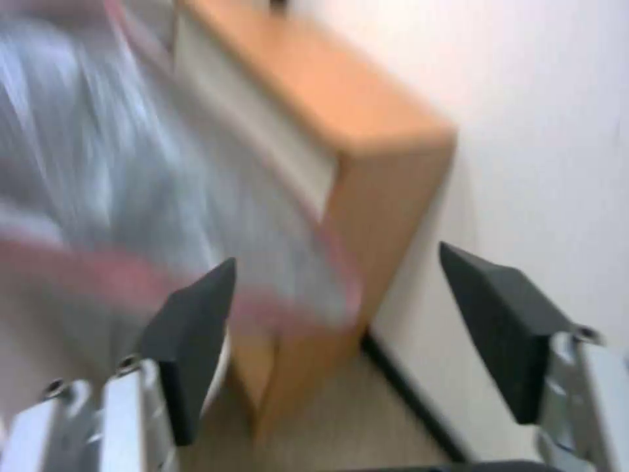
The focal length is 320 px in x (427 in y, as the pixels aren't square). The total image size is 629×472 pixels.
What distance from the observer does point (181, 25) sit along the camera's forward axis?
49.1cm

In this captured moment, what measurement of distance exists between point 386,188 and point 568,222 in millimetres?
295

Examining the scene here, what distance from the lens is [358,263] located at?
505 mm

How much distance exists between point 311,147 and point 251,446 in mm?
421

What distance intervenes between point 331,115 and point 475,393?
1.735 feet

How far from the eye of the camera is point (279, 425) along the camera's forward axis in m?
0.605

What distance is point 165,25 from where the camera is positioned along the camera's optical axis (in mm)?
574

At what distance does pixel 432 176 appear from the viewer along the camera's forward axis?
0.563 m

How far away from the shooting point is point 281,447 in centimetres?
58.4

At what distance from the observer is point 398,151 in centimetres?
40.5

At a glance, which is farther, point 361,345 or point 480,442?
point 361,345

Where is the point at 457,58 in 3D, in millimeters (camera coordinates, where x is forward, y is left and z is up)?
(548, -245, 233)

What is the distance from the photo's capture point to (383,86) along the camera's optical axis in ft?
1.776

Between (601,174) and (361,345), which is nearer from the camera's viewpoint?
(601,174)

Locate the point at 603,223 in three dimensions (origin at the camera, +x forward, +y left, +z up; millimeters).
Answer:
(458, -418, 16)

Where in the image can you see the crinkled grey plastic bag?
(131,170)

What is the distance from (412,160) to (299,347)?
0.272 m

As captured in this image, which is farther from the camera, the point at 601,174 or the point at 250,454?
the point at 250,454
